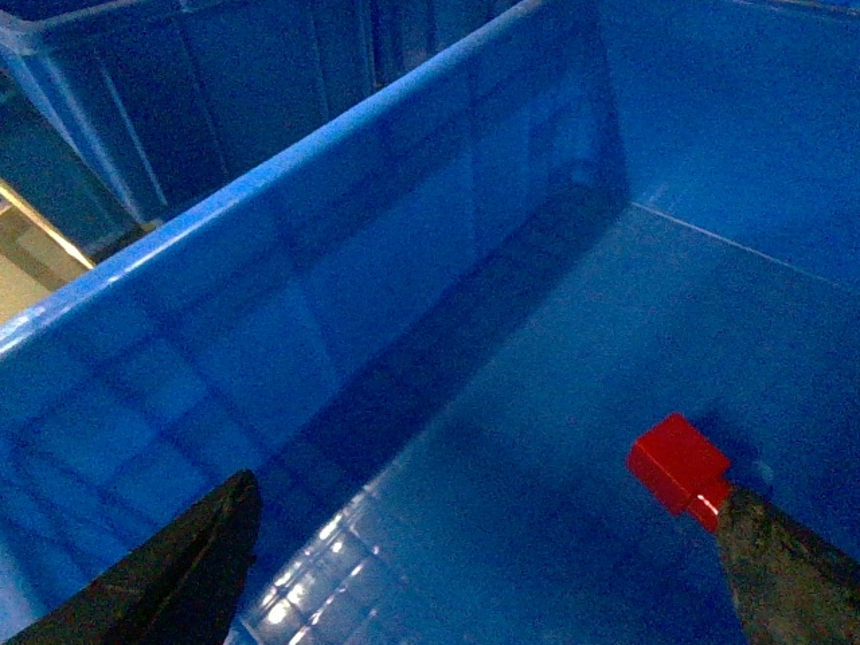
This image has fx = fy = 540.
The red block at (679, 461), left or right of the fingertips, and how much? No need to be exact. right: 0.11 metres
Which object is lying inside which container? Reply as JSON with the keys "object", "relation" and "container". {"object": "red block", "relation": "in", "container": "blue bin"}
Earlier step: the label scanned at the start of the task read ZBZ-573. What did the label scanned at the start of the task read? ZBZ-573
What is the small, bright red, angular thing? a red block
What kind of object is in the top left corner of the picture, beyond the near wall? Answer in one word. bin
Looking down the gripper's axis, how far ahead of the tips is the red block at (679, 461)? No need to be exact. 0.13 metres
